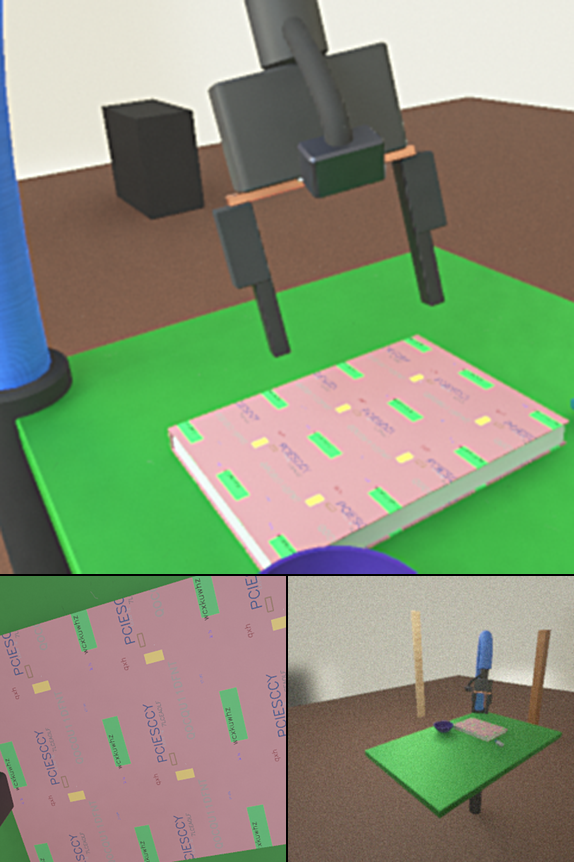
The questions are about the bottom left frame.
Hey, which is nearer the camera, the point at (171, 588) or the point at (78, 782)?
the point at (171, 588)
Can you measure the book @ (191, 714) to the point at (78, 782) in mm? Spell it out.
eighty-one millimetres
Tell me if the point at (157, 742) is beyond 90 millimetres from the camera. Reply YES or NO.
YES
